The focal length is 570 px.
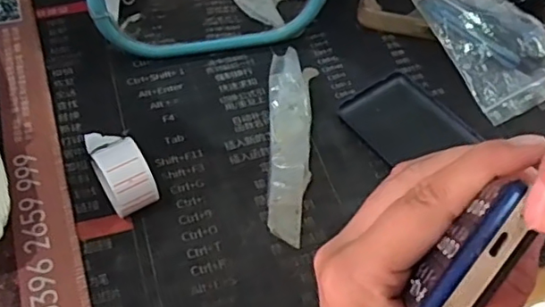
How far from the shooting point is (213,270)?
0.298 m

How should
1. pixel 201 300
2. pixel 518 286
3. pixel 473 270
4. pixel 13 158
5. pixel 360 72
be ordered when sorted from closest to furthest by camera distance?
1. pixel 473 270
2. pixel 518 286
3. pixel 201 300
4. pixel 13 158
5. pixel 360 72

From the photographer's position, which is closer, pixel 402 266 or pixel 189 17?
pixel 402 266

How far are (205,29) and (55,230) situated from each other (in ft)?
0.597

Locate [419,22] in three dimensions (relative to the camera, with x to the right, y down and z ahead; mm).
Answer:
(99, -88, 388)

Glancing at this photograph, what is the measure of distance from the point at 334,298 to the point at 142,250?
5.03 inches

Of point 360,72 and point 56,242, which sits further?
point 360,72

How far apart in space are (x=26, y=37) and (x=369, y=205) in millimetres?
274

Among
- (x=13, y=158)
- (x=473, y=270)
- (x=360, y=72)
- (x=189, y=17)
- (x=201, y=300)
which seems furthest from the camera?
(x=189, y=17)

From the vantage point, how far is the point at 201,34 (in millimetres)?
407

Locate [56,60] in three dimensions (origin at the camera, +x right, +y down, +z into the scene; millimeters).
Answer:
(-142, -61, 377)

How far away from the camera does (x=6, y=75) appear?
0.364 metres

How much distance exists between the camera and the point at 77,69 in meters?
0.374

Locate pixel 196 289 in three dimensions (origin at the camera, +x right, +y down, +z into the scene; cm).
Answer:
(-3.9, 6.9, 29.2)

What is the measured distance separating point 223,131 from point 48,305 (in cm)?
13.6

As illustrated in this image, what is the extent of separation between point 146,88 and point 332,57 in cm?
12.4

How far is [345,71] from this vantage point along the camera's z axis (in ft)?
1.239

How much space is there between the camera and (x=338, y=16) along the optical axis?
0.406 m

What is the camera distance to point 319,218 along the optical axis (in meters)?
0.317

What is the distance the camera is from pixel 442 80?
371 millimetres

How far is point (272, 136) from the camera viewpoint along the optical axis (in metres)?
0.339

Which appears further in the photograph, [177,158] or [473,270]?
[177,158]

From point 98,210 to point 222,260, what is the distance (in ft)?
0.242
